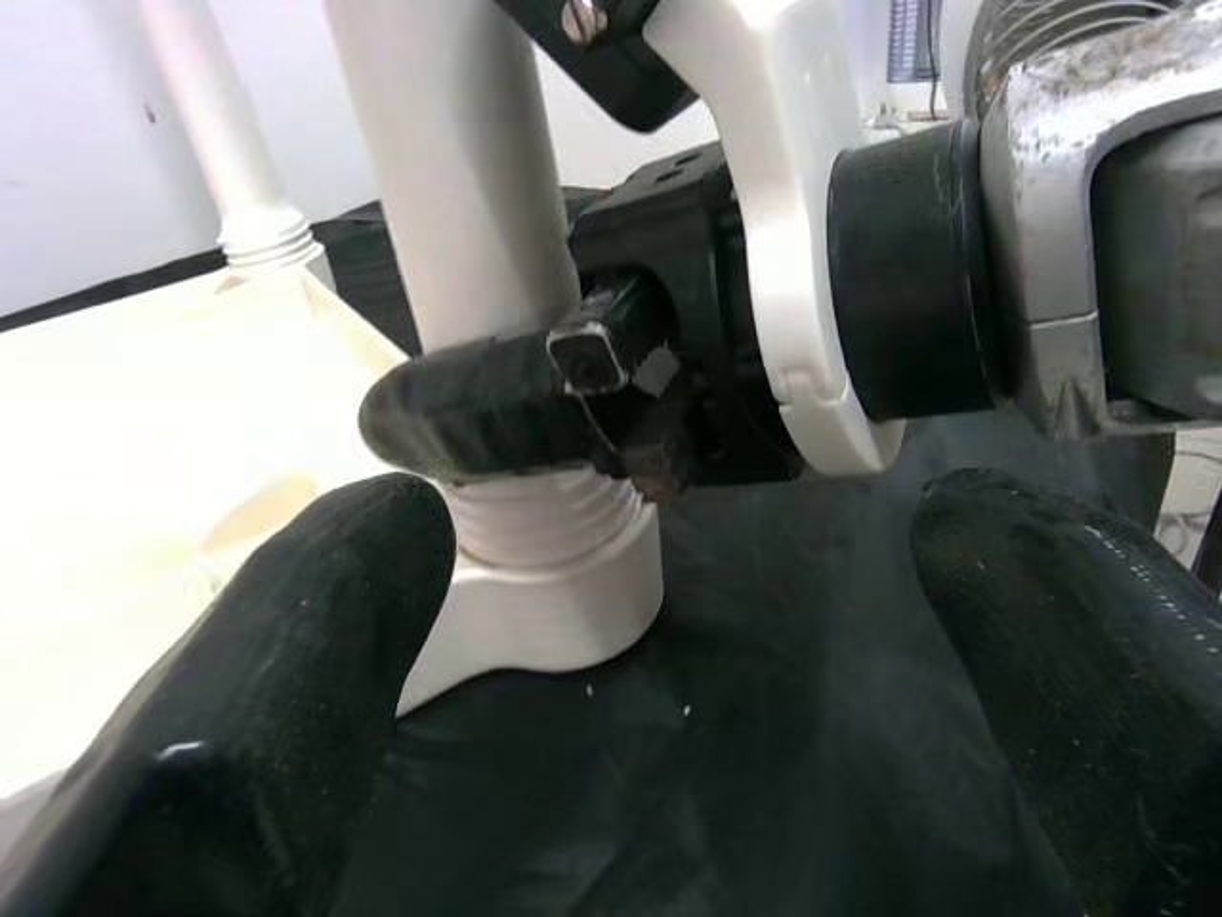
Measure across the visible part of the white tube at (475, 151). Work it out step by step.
Real size ≈ 3.4 cm
Opposite edges: (379, 179), (546, 131)
Size in pixels = √((546 − 379)² + (179 − 131)²) = 174 px
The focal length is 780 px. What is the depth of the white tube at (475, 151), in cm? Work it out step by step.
Distance from the camera = focal length × real size / size in pixels = 780 × 3.4 / 174 = 15.2 cm
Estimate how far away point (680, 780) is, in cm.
18.5
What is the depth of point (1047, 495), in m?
0.081
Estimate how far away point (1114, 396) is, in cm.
9.7
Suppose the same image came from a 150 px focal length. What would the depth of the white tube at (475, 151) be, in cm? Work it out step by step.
Distance from the camera = focal length × real size / size in pixels = 150 × 3.4 / 174 = 2.9 cm
